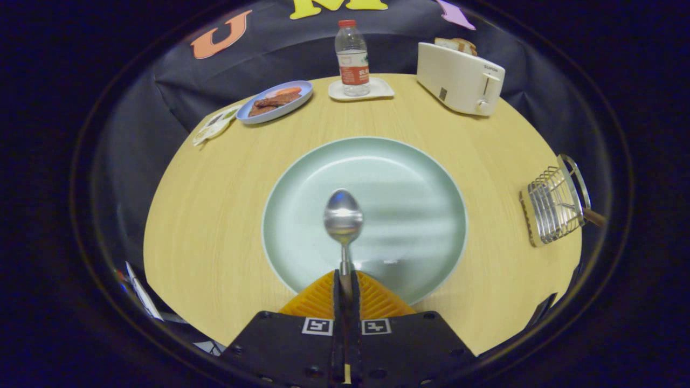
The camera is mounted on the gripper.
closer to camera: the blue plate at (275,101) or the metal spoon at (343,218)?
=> the metal spoon
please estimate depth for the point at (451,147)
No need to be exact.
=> 225 mm
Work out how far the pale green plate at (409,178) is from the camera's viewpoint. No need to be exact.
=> 194 mm
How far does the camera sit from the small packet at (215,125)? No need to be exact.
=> 332 mm
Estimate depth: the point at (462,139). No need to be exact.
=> 233 mm
